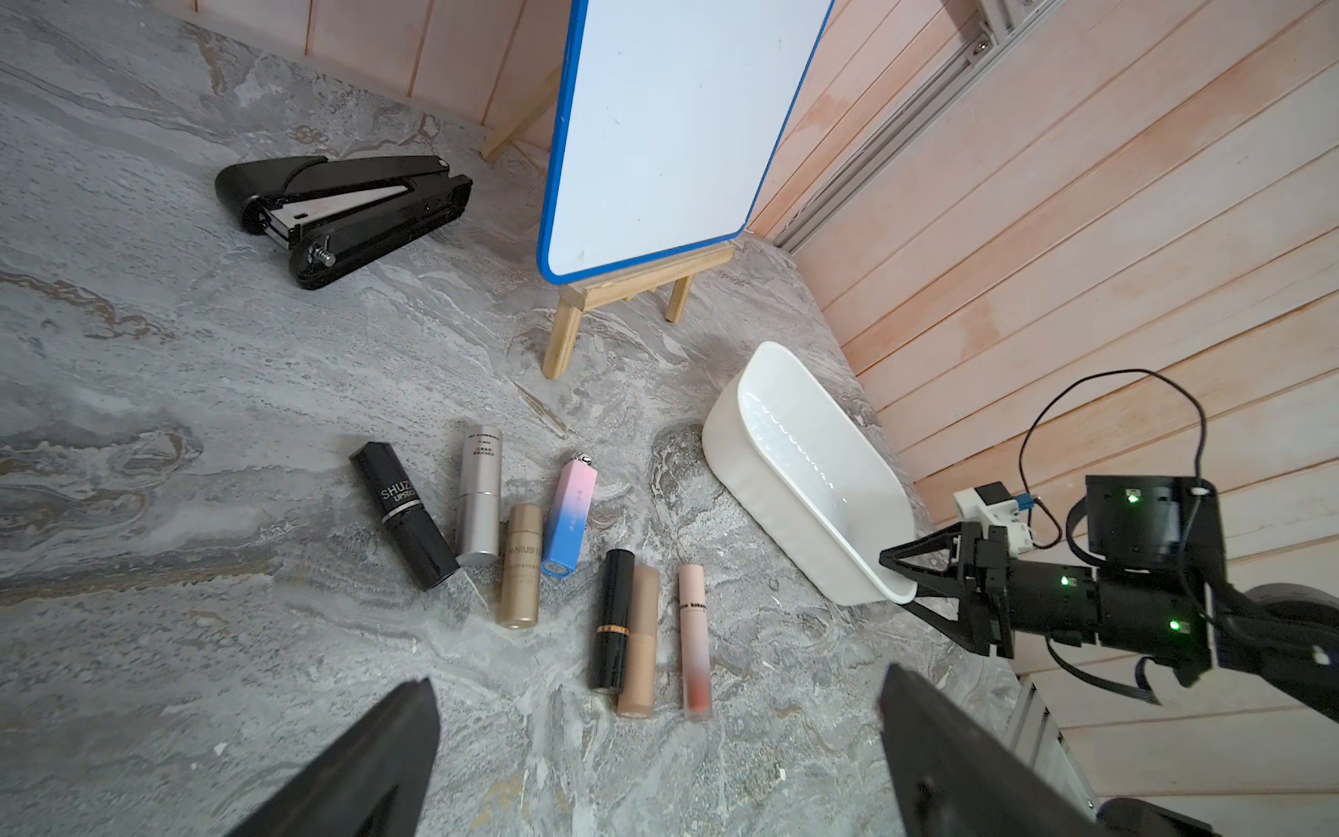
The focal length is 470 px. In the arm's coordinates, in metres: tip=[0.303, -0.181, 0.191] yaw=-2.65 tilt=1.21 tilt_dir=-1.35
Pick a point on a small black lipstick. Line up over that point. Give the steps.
Small black lipstick: pixel (406, 521)
Going straight down, the gripper lands at: (426, 760)
Offset right in the picture ≈ -0.040 m
Offset up in the picture ≈ 0.091 m
Picture right, in the arm's axes = (cos(yaw), sin(yaw)) = (cos(-2.65), sin(-2.65)) = (-0.882, -0.472)
Picture up, in the arm's axes = (-sin(yaw), cos(yaw)) = (0.472, -0.882)
Move = offset right × picture right + offset up × picture up = -0.040 × (-0.882, -0.472) + 0.091 × (0.472, -0.882) = (0.078, -0.061) m
New position = tip + move = (0.303, -0.181) + (0.078, -0.061) = (0.381, -0.242) m
Length of the move = √(0.078² + (-0.061)²) = 0.099 m
Lined up before moving (within 0.02 m)? 0.099 ≥ 0.02, so no
